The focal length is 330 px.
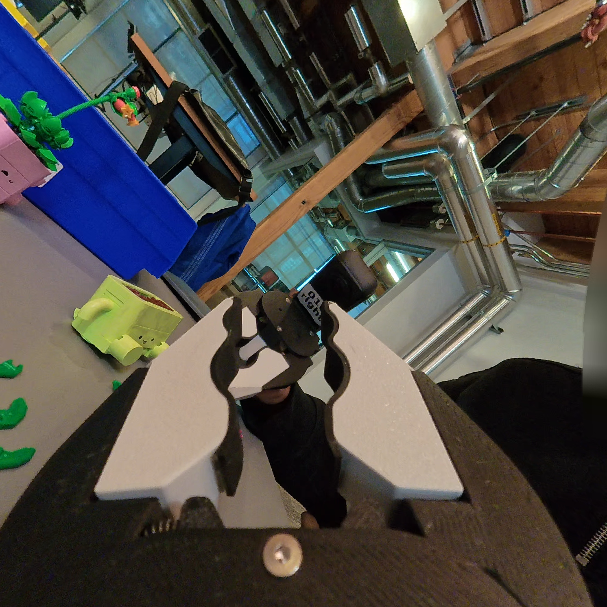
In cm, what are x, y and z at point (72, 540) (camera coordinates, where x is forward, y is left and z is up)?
(5.0, 3.9, -4.0)

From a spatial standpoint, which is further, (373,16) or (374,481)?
(373,16)

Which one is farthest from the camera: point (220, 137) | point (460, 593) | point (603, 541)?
point (220, 137)

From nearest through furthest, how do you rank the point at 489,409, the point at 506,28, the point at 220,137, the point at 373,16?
the point at 489,409
the point at 220,137
the point at 373,16
the point at 506,28

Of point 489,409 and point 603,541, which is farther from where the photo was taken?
point 489,409

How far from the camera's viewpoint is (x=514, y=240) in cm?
334.5

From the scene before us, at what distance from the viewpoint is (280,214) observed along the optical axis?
9.490 feet

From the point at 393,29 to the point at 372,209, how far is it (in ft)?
6.267

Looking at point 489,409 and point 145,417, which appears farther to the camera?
point 489,409

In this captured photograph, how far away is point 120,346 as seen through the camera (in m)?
0.196

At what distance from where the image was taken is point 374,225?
15.668 feet

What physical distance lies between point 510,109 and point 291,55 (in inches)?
98.24

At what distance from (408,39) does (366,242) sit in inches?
102.36

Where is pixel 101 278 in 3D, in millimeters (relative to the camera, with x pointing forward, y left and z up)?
(309, 195, 22)

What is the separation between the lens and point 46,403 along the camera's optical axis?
13.9 cm

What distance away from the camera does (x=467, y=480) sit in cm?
6.4

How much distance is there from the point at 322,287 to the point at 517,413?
25.1cm

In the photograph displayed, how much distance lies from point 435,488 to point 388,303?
129.74 inches

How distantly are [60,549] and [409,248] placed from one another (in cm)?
404.9

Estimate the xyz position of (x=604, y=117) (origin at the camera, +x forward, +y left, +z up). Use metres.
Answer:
(1.855, -1.528, 0.927)

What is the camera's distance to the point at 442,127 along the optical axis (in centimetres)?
254.6

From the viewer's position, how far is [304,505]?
14.40 inches

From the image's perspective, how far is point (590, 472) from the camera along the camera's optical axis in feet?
0.892
